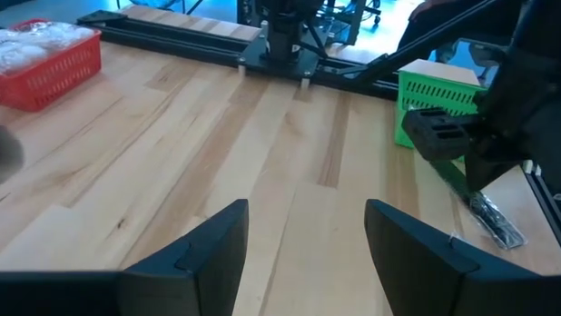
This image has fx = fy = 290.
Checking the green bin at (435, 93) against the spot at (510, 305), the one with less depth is the spot at (510, 305).
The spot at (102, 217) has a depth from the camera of 276 mm.
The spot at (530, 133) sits 230 mm from the camera.
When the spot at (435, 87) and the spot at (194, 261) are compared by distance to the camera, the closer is the spot at (194, 261).
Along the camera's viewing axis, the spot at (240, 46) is 542 mm out.
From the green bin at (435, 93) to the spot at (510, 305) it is 439 mm.
